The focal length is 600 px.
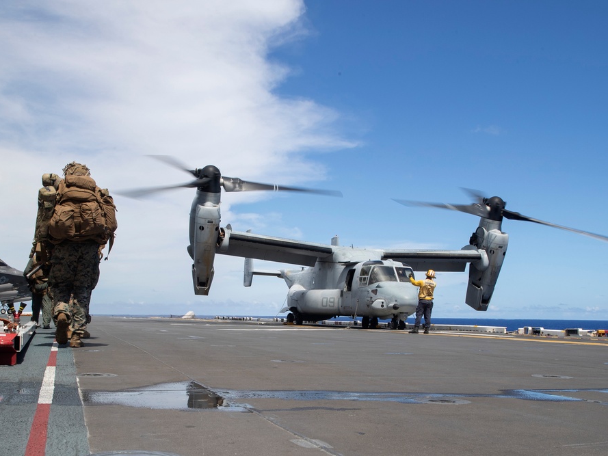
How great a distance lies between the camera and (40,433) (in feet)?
10.7

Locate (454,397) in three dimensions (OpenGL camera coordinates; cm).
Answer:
(126, -142, -506)

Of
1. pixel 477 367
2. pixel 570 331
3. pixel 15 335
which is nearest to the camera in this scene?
pixel 15 335

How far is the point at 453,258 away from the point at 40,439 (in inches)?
1059

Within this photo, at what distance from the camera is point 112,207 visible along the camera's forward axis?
30.4 feet

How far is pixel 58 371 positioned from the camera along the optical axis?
5.90 meters

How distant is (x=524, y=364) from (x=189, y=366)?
4.50 meters

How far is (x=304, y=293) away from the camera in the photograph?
99.7ft

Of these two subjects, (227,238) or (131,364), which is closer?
(131,364)

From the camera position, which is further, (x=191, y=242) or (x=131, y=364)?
(x=191, y=242)

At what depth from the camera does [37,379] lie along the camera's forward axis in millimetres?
5303

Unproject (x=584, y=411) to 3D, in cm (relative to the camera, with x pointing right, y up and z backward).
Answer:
(208, -136, -449)

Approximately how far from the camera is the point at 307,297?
97.6ft

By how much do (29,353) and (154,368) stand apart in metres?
2.26

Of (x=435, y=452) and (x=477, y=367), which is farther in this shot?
(x=477, y=367)

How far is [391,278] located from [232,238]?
744cm

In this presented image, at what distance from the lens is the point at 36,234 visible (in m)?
9.18

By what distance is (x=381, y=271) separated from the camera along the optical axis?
24.0 m

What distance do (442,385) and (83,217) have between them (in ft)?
18.2

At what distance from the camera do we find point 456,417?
13.7ft

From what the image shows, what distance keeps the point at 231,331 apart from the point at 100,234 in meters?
8.05

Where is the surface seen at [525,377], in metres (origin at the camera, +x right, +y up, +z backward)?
(2.41, -1.63, -6.58)

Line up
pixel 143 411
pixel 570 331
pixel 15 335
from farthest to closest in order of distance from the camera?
pixel 570 331 > pixel 15 335 > pixel 143 411
